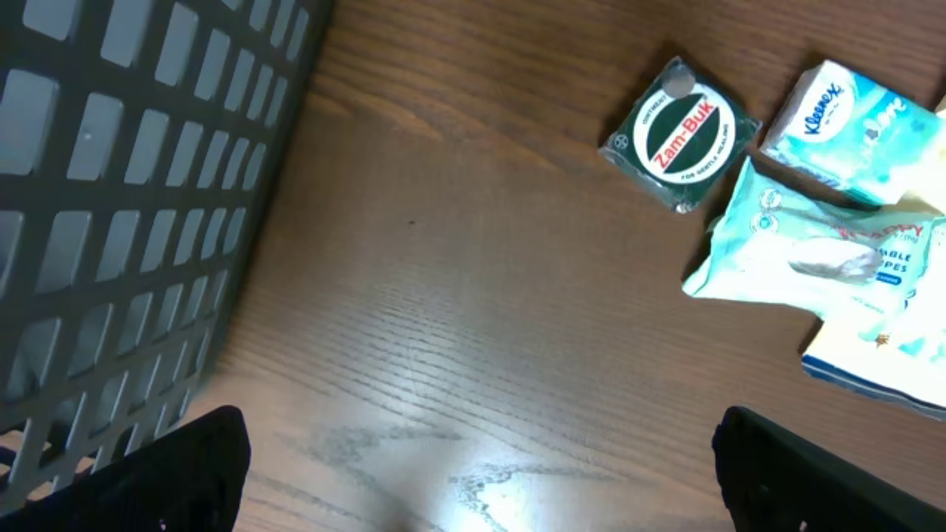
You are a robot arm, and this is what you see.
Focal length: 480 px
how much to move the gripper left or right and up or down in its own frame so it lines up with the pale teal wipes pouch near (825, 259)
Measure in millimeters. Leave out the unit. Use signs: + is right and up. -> [188, -37]
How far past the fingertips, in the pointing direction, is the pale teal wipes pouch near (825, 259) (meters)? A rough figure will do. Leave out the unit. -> 0.16
